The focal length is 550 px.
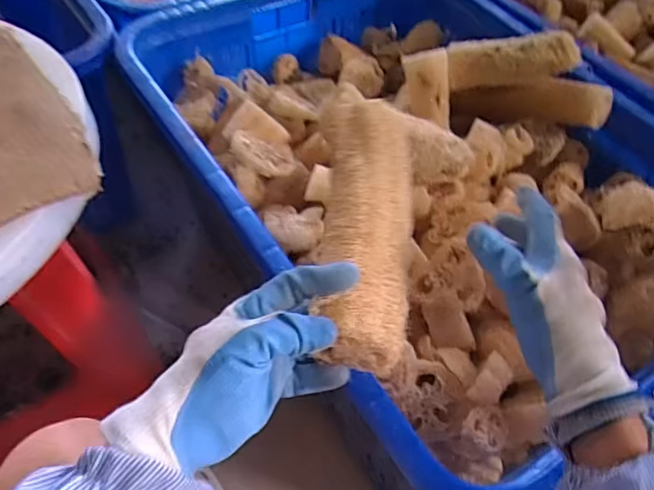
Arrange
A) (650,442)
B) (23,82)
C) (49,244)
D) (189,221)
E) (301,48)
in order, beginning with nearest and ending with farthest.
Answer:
(650,442) < (49,244) < (23,82) < (301,48) < (189,221)

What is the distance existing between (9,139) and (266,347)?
0.333 meters

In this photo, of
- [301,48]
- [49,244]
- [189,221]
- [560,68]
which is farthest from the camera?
[189,221]

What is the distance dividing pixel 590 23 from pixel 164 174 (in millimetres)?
935

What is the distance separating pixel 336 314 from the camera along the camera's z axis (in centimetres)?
37.3

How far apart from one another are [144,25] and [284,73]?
0.808 ft

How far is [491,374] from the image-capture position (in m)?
0.566

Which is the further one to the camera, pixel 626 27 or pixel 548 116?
pixel 626 27

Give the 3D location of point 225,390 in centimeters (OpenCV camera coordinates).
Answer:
(-5.9, 8.6, 32.9)

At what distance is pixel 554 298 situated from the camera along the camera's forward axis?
37.2 centimetres

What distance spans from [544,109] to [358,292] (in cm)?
57.3

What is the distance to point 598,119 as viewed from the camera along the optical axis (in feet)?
2.488

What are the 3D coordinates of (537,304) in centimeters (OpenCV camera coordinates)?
(14.6, 4.1, 37.3)

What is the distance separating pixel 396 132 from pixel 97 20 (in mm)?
595

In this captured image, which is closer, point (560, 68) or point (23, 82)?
point (23, 82)

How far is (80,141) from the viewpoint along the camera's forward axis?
0.510 m

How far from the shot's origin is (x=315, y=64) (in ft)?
3.330

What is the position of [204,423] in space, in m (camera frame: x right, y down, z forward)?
(-0.072, 0.106, 0.331)

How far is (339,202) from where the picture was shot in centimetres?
42.1

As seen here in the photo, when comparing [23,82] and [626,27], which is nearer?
[23,82]

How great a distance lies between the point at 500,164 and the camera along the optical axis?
72.2 centimetres

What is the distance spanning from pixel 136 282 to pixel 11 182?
1.916 ft

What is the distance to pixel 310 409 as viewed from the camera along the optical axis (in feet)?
2.751
